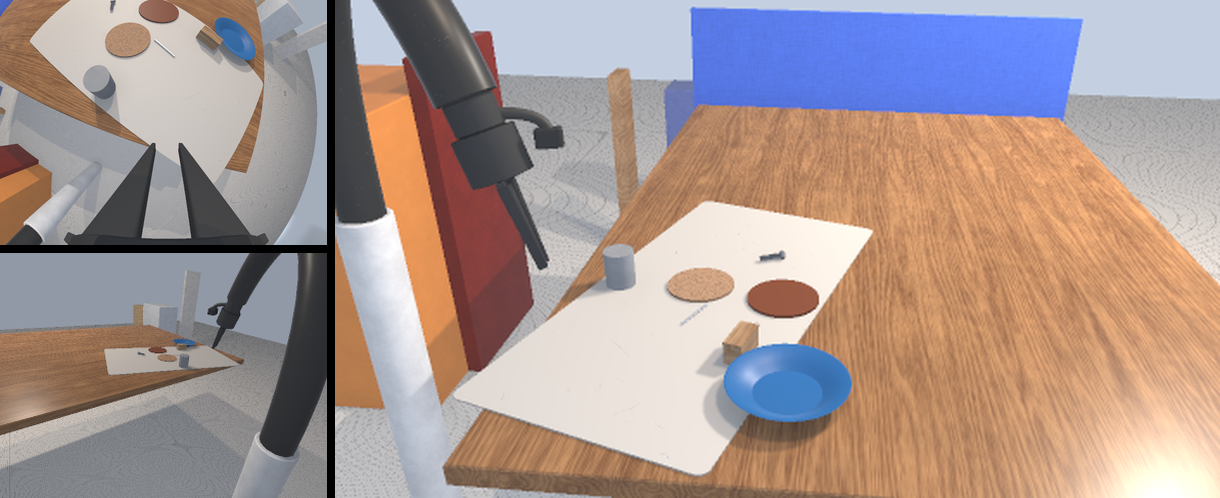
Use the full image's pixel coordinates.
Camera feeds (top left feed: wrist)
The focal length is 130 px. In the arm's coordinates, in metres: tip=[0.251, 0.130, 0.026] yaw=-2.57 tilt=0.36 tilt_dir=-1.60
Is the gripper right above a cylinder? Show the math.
Cylinder: at (99, 82)
Spot straight below the gripper: (156, 139)
Error right in the image ≈ -0.089 m
Error up in the image ≈ 0.083 m
Image right, in the arm's axes = (cos(yaw), sin(yaw)) = (cos(-2.57), sin(-2.57)) = (-0.841, -0.541)
Image up, in the arm's axes = (-sin(yaw), cos(yaw)) = (0.541, -0.841)
Move = error right × image right + error up × image up = -0.089 × (-0.841, -0.541) + 0.083 × (0.541, -0.841) = (0.120, -0.022) m
New position = tip + move = (0.251, 0.130) + (0.120, -0.022) = (0.371, 0.108) m
Distance to move = √(0.120² + (-0.022)²) = 0.122 m
Lined up (within 0.02 m)? 0.122 ≥ 0.02, so no
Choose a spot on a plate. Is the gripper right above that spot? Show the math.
Plate: at (235, 38)
Spot straight below the gripper: (156, 139)
Error right in the image ≈ 0.217 m
Error up in the image ≈ 0.266 m
Image right, in the arm's axes = (cos(yaw), sin(yaw)) = (cos(-2.57), sin(-2.57)) = (-0.841, -0.541)
Image up, in the arm's axes = (-sin(yaw), cos(yaw)) = (0.541, -0.841)
Move = error right × image right + error up × image up = 0.217 × (-0.841, -0.541) + 0.266 × (0.541, -0.841) = (-0.039, -0.341) m
New position = tip + move = (0.251, 0.130) + (-0.039, -0.341) = (0.212, -0.211) m
Distance to move = √((-0.039)² + (-0.341)²) = 0.343 m
Lined up (within 0.02 m)? 0.343 ≥ 0.02, so no
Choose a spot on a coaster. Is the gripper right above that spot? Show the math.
Coaster: at (128, 40)
Spot straight below the gripper: (156, 139)
Error right in the image ≈ -0.062 m
Error up in the image ≈ 0.194 m
Image right, in the arm's axes = (cos(yaw), sin(yaw)) = (cos(-2.57), sin(-2.57)) = (-0.841, -0.541)
Image up, in the arm's axes = (-sin(yaw), cos(yaw)) = (0.541, -0.841)
Move = error right × image right + error up × image up = -0.062 × (-0.841, -0.541) + 0.194 × (0.541, -0.841) = (0.157, -0.130) m
New position = tip + move = (0.251, 0.130) + (0.157, -0.130) = (0.408, 0.000) m
Distance to move = √(0.157² + (-0.130)²) = 0.204 m
Lined up (within 0.02 m)? 0.204 ≥ 0.02, so no
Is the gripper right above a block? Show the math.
Block: at (209, 38)
Spot straight below the gripper: (156, 139)
Error right in the image ≈ 0.109 m
Error up in the image ≈ 0.212 m
Image right, in the arm's axes = (cos(yaw), sin(yaw)) = (cos(-2.57), sin(-2.57)) = (-0.841, -0.541)
Image up, in the arm's axes = (-sin(yaw), cos(yaw)) = (0.541, -0.841)
Move = error right × image right + error up × image up = 0.109 × (-0.841, -0.541) + 0.212 × (0.541, -0.841) = (0.023, -0.237) m
New position = tip + move = (0.251, 0.130) + (0.023, -0.237) = (0.274, -0.107) m
Distance to move = √(0.023² + (-0.237)²) = 0.238 m
Lined up (within 0.02 m)? 0.238 ≥ 0.02, so no
